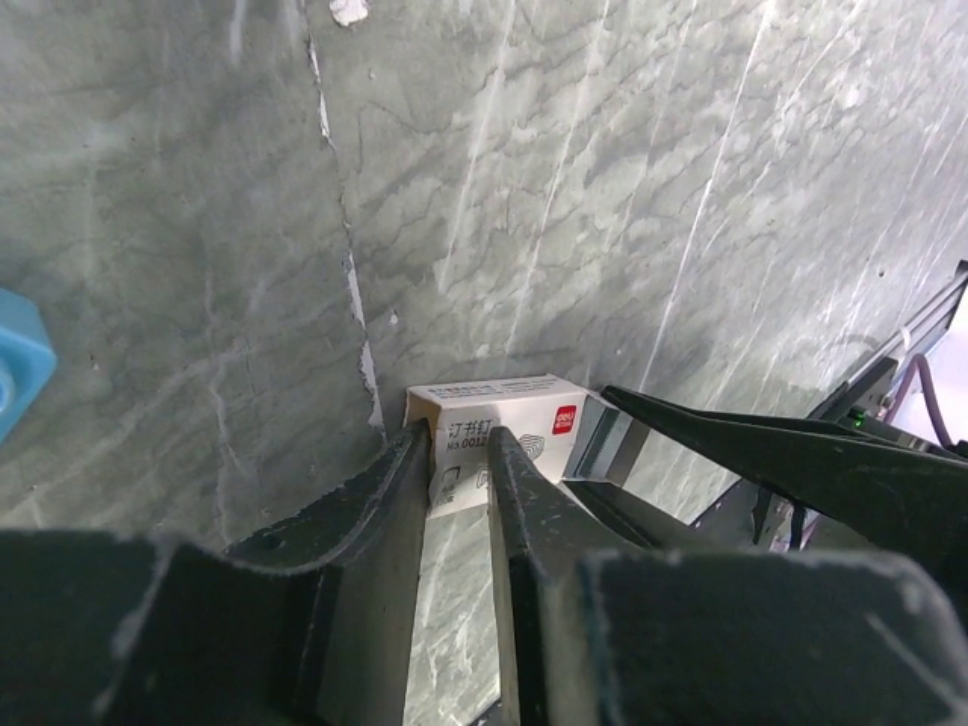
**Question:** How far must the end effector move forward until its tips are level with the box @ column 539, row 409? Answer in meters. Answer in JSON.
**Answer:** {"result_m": 0.011}

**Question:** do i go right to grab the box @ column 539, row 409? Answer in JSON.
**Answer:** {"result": true}

